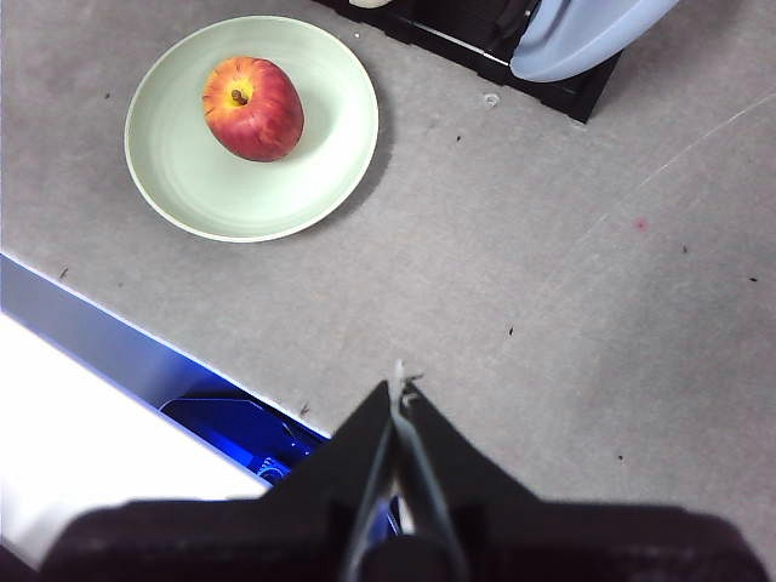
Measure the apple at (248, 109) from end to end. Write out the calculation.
True size ≈ 6.7 cm
Edge pixels: (208, 123), (296, 94)
Apparent size = √((296 − 208)² + (123 − 94)²) = 93 px
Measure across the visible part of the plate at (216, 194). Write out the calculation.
True size ≈ 19.8 cm
Edge pixels: (125, 129), (377, 129)
Apparent size = 377 − 125 = 252 px
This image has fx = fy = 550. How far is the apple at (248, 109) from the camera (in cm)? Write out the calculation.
Distance from the camera = focal length × true size ÷ apparent size = 550 × 6.7 ÷ 93 = 39.6 cm
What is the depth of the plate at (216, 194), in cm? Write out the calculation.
Distance from the camera = focal length × true size ÷ apparent size = 550 × 19.8 ÷ 252 = 43.2 cm
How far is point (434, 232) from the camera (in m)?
0.432
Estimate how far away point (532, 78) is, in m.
0.390
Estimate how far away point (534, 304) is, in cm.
41.4
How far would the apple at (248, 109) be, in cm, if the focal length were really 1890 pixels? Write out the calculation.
Distance from the camera = focal length × true size ÷ apparent size = 1890 × 6.7 ÷ 93 = 136.2 cm
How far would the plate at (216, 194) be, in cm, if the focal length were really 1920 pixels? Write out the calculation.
Distance from the camera = focal length × true size ÷ apparent size = 1920 × 19.8 ÷ 252 = 150.9 cm
